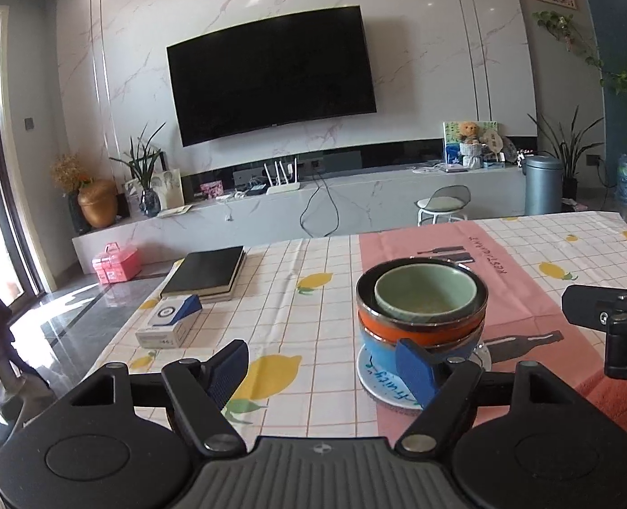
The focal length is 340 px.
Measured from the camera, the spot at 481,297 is 28.1 cm away.
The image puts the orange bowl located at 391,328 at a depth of 27.3 cm.
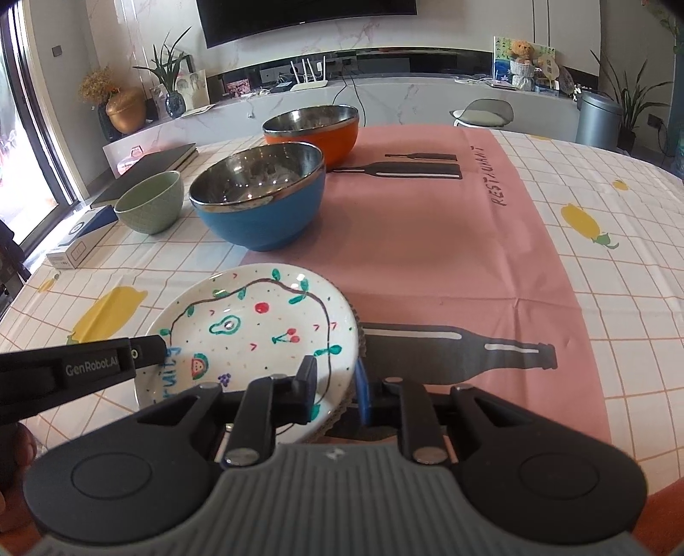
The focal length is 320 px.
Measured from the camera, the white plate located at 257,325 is 19.4 cm away.
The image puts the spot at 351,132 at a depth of 37.1 cm.
